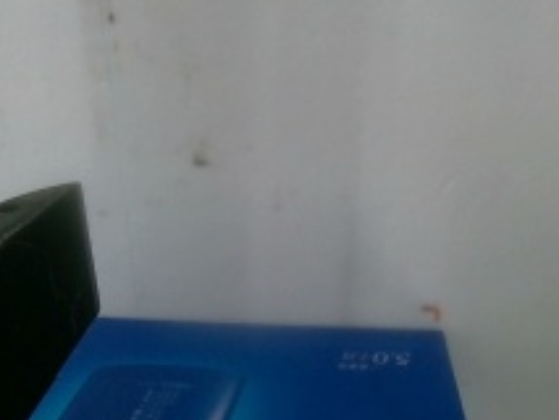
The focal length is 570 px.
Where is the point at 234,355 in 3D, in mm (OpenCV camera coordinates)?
(-20, 67, 270)

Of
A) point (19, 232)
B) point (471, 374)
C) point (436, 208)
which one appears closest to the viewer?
point (19, 232)

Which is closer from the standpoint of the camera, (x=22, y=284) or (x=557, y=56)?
(x=22, y=284)

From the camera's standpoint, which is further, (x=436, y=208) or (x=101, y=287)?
(x=101, y=287)

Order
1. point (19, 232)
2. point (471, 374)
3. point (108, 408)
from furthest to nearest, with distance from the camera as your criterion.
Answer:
point (471, 374), point (108, 408), point (19, 232)

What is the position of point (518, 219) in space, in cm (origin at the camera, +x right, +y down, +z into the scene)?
(11.4, 0.4, 26.4)

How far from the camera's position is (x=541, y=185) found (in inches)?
10.14

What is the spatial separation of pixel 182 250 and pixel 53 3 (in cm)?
13.0

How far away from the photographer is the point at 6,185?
0.965 feet

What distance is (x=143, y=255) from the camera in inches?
11.66

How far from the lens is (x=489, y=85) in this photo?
24.7 centimetres

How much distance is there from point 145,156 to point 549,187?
192 mm

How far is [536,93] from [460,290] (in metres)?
0.101

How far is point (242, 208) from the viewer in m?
0.281

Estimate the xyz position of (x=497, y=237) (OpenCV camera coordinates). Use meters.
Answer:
(0.105, 0.013, 0.268)

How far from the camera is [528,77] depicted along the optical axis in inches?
9.58

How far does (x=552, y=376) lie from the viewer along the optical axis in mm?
287

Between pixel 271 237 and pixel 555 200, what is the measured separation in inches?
5.36

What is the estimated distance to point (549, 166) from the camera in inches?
10.01

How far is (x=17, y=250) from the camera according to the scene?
78mm

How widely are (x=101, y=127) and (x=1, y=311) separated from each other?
215mm

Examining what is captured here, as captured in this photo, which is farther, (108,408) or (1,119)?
(1,119)

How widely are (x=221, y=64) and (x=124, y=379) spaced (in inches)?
5.73
